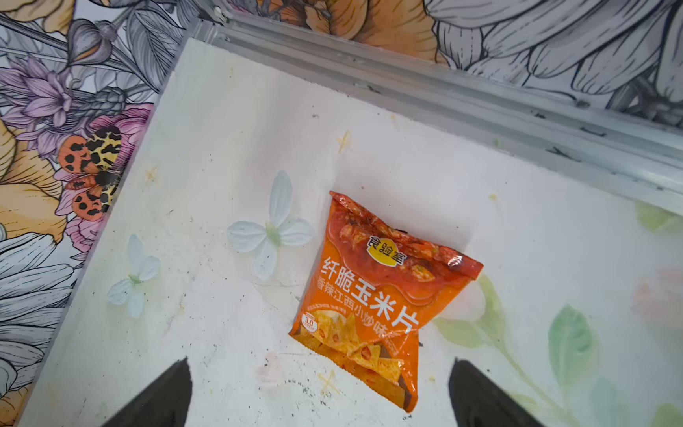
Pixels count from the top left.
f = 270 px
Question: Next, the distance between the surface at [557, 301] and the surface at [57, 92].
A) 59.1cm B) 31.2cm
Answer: A)

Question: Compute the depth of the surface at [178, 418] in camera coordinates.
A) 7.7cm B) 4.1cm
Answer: A)

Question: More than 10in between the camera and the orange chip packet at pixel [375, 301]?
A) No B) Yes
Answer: A)

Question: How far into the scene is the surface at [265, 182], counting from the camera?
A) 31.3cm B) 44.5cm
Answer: A)

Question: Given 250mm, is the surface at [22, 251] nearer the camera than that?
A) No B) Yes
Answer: A)

